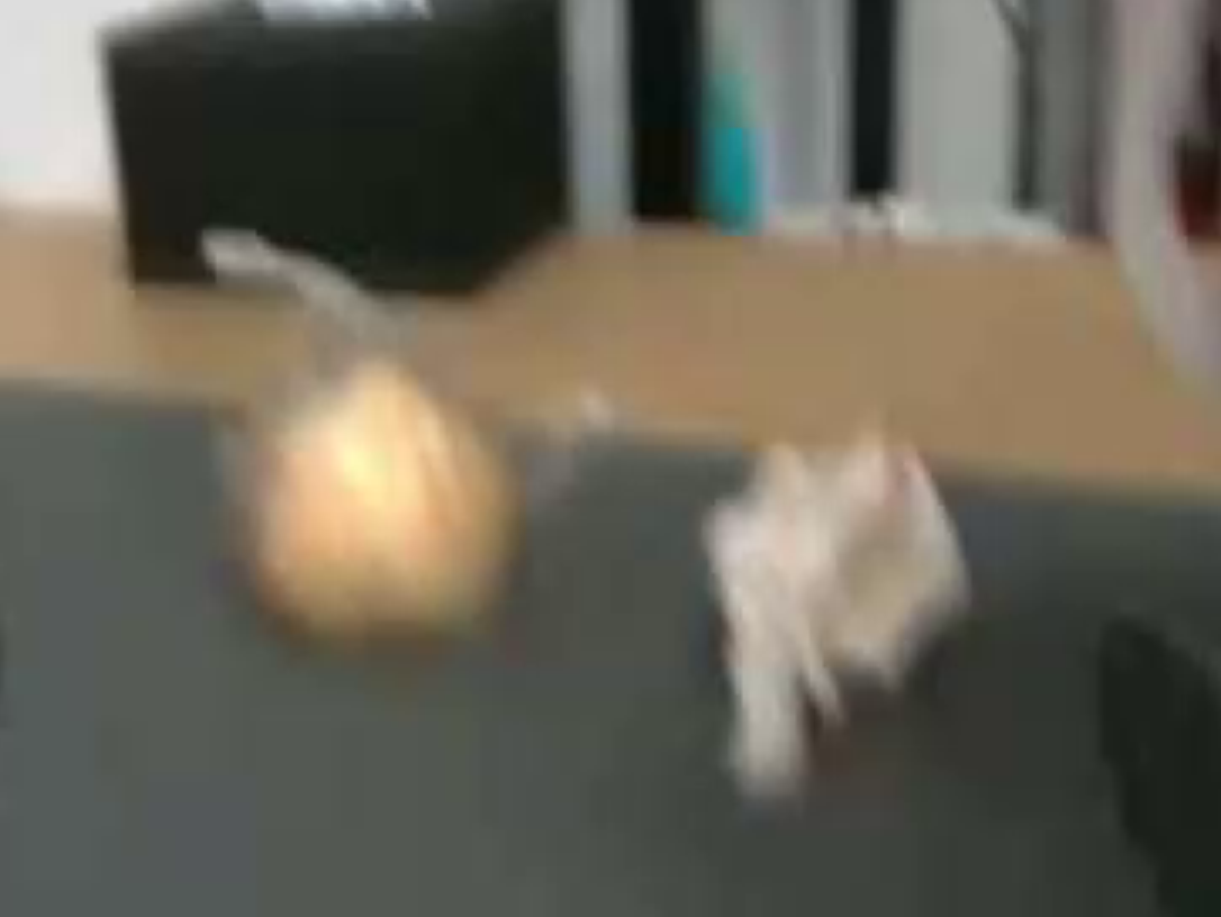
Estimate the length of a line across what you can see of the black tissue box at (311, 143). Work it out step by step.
Real size ≈ 22.4 cm
Edge pixels: (115, 152), (564, 132)
Size in the image = √((564 − 115)² + (152 − 132)²) = 449 px
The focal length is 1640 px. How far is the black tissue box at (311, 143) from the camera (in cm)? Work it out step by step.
Depth = focal length × real size ÷ size in the image = 1640 × 22.4 ÷ 449 = 81.8 cm
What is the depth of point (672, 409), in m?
0.627
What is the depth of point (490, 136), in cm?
76.2
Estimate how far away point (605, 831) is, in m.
0.402
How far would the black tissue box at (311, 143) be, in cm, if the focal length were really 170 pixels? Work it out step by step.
Depth = focal length × real size ÷ size in the image = 170 × 22.4 ÷ 449 = 8.5 cm
